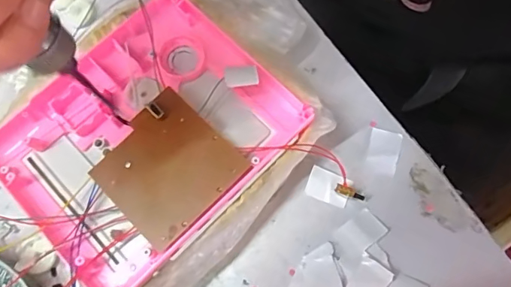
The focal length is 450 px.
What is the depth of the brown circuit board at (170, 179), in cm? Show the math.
Endpoints: (122, 213), (210, 125)
Physical size ≈ 7.5 cm
Size in the image = √((210 − 122)² + (213 − 125)²) = 124 px
Depth = focal length × physical size / size in the image = 450 × 7.5 / 124 = 27.2 cm
